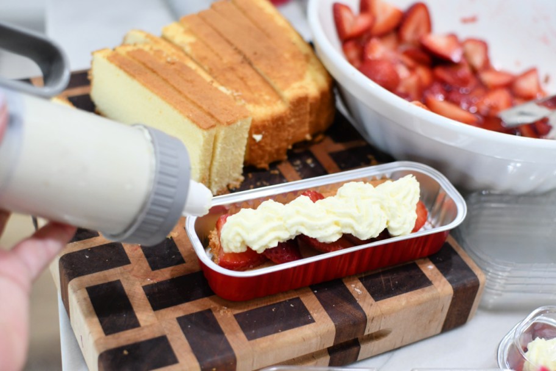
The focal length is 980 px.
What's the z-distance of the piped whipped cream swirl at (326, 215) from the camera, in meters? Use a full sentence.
Relative to the camera, the piped whipped cream swirl at (326, 215) sits at a depth of 0.599 m.

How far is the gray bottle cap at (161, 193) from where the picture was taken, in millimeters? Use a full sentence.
In camera coordinates, the gray bottle cap at (161, 193) has a depth of 520 mm.

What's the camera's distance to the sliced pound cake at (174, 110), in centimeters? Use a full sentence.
The depth of the sliced pound cake at (174, 110) is 66.7 cm.

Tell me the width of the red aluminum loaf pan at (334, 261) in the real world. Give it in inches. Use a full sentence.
From the image, the width of the red aluminum loaf pan at (334, 261) is estimated at 2.5 in.

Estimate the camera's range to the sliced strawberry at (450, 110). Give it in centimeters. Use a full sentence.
The distance from the camera to the sliced strawberry at (450, 110) is 71.0 cm.

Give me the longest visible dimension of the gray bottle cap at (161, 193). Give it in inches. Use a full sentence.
Tip to tip, the gray bottle cap at (161, 193) measures about 2.3 in.

